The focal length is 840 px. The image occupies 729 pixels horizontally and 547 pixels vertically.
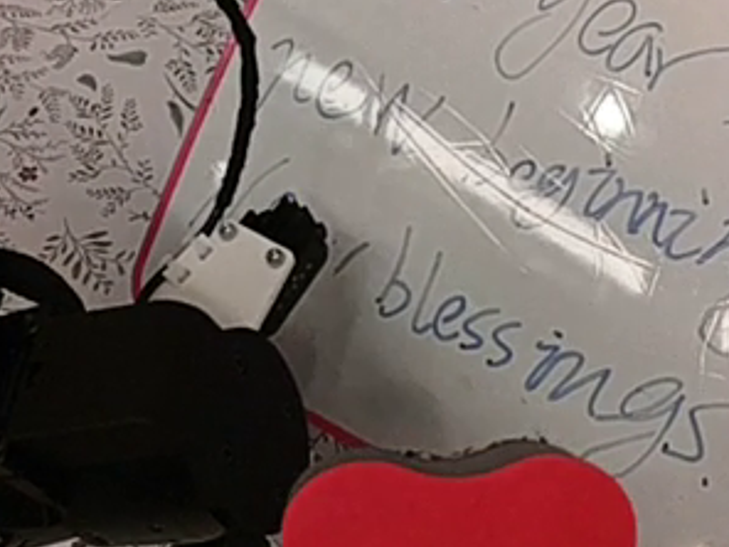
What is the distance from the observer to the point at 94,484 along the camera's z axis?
8.11 inches

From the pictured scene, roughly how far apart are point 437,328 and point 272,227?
0.09 meters

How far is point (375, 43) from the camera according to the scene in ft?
1.27

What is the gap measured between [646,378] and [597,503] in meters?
0.29

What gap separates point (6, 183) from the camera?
0.52m

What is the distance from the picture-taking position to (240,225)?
12.74 inches

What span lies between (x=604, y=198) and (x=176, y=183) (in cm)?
21.2

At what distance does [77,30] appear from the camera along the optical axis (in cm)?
62.8

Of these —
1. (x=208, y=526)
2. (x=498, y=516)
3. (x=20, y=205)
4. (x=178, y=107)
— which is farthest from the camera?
(x=178, y=107)

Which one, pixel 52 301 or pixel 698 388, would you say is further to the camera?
pixel 698 388

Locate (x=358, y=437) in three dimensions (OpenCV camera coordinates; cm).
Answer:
(-0.3, 7.8, 39.6)

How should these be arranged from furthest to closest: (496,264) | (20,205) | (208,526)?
(20,205) > (496,264) > (208,526)

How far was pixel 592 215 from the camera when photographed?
1.175 ft

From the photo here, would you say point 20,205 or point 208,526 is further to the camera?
point 20,205

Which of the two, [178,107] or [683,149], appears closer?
[683,149]

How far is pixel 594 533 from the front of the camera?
0.08 m

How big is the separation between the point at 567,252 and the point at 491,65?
0.301ft

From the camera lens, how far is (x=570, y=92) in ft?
1.18

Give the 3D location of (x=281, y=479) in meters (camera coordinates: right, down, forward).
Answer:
(-0.023, 0.057, 0.228)

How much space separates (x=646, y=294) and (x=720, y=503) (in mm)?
102

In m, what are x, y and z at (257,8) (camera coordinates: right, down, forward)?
(-0.055, -0.132, 0.405)

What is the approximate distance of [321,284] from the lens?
0.40 metres

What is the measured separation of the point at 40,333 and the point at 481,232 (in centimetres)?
21.2
